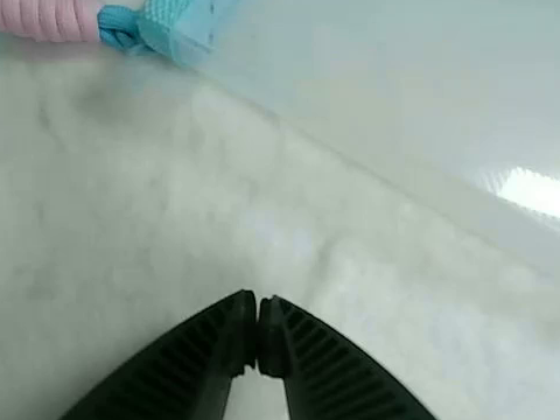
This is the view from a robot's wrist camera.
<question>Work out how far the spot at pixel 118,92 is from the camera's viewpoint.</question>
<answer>16.2 centimeters</answer>
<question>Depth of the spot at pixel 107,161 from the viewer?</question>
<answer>15.7 centimeters</answer>
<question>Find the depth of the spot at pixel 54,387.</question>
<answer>14.0 centimeters</answer>
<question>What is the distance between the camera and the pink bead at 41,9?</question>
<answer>16.2 centimeters</answer>
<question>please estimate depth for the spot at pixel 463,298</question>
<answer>15.4 centimeters</answer>
